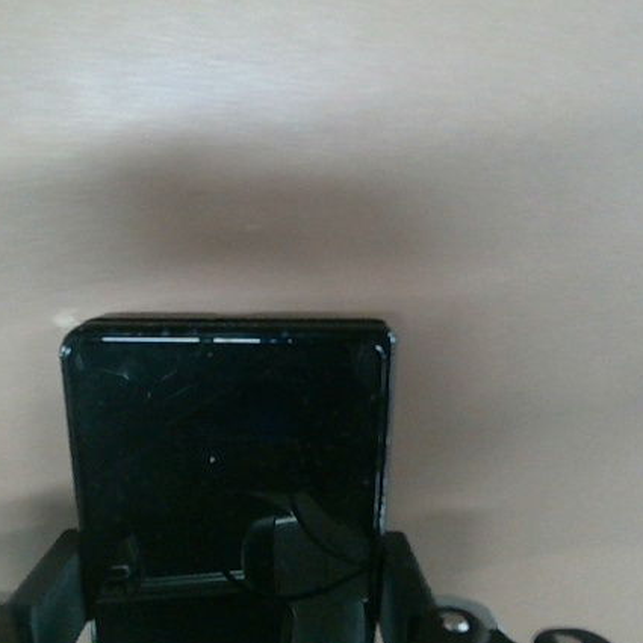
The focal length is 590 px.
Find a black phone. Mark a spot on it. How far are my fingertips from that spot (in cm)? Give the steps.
Where the fingertips would meet: at (239, 554), depth ≈ 16.4 cm
Black phone: at (229, 436), depth ≈ 12.8 cm
Forward = object depth − fingertip depth = 12.8 − 16.4 = -3.6 cm
Right of the fingertips ≈ 0.0 cm
Down from the fingertips ≈ -3.9 cm
Distance = √(forward² + right² + down²) = √((-3.6)² + 0.0² + (-3.9)²) = 5.3 cm
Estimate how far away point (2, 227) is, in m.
0.125
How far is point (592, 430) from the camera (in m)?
0.144
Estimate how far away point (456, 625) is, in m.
0.107
